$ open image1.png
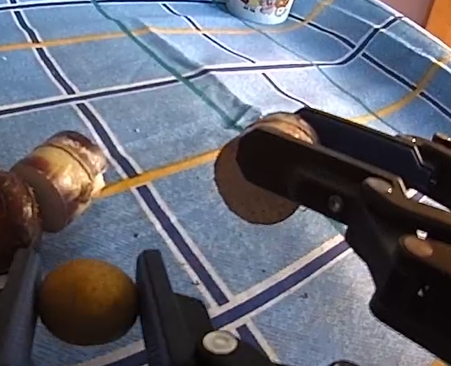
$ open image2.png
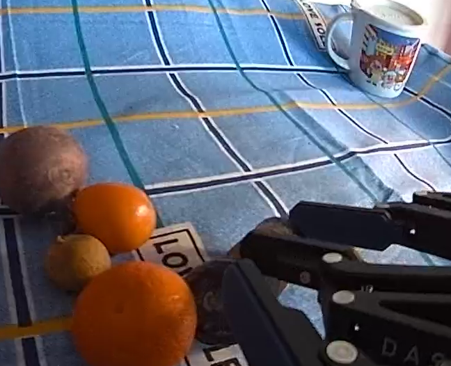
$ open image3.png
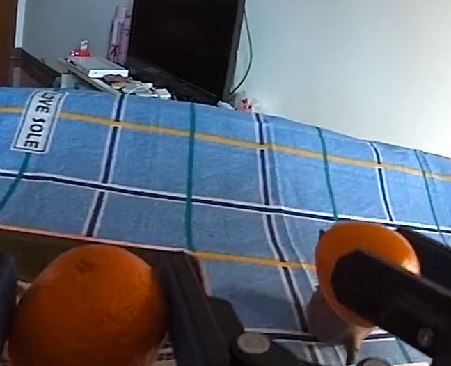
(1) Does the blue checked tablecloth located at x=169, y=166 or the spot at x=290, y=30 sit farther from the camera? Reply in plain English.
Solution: Between the blue checked tablecloth located at x=169, y=166 and the spot at x=290, y=30, the one lying at greater depth is the spot at x=290, y=30.
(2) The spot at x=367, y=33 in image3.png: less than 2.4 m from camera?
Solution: yes
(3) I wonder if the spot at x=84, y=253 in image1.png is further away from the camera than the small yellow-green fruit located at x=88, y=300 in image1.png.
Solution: yes
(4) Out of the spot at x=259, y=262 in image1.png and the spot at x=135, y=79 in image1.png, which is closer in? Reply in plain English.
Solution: Of the spot at x=259, y=262 in image1.png and the spot at x=135, y=79 in image1.png, the lower depth value goes to the spot at x=259, y=262 in image1.png.
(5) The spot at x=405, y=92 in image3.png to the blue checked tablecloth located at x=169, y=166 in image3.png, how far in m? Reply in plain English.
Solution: The distance of the spot at x=405, y=92 in image3.png from the blue checked tablecloth located at x=169, y=166 in image3.png is about 1.179 m.
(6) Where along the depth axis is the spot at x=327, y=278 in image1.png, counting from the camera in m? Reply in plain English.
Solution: The spot at x=327, y=278 in image1.png has a depth from the camera of 0.187 m.
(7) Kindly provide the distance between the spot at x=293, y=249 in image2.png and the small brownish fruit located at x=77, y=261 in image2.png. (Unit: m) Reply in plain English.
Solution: The segment joining the spot at x=293, y=249 in image2.png and the small brownish fruit located at x=77, y=261 in image2.png has a length of 0.089 m.
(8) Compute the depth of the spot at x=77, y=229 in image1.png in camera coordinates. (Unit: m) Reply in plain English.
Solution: The spot at x=77, y=229 in image1.png sits 0.169 m from the camera.
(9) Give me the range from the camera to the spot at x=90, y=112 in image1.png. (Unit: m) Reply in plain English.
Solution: The spot at x=90, y=112 in image1.png has a depth from the camera of 0.231 m.
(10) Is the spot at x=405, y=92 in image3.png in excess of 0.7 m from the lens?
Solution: yes
